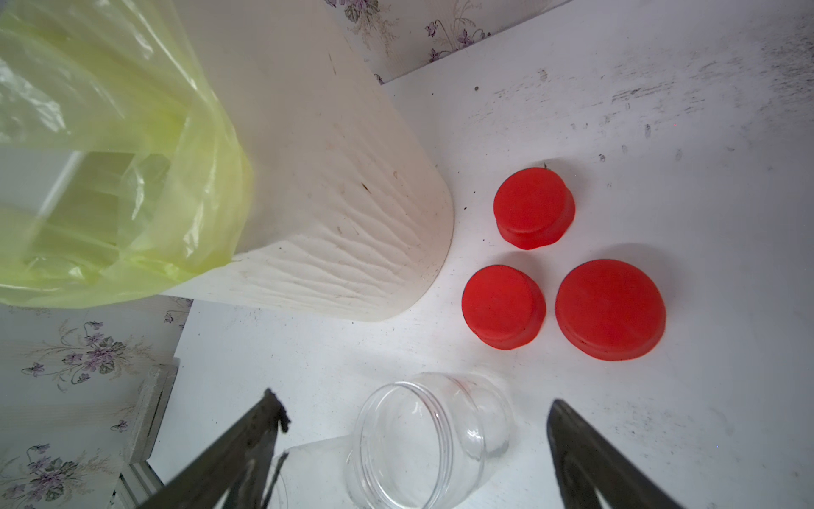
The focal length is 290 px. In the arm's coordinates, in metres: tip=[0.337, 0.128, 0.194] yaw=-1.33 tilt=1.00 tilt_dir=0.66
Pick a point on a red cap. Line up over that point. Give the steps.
Red cap: pixel (609, 308)
Spot straight below the gripper: (532, 399)
Offset right in the image ≈ 0.068 m
Offset up in the image ≈ 0.058 m
Image right, in the arm's axes = (cos(yaw), sin(yaw)) = (cos(-1.33), sin(-1.33)) = (0.238, -0.971)
Image up, in the arm's axes = (-sin(yaw), cos(yaw)) = (0.971, 0.238)
Move = offset right × image right + offset up × image up = 0.068 × (0.238, -0.971) + 0.058 × (0.971, 0.238) = (0.073, -0.052) m
New position = tip + move = (0.337, 0.128) + (0.073, -0.052) = (0.410, 0.076) m
Distance to move = √(0.073² + (-0.052)²) = 0.090 m
Already lined up (within 0.02 m)? 0.090 ≥ 0.02, so no
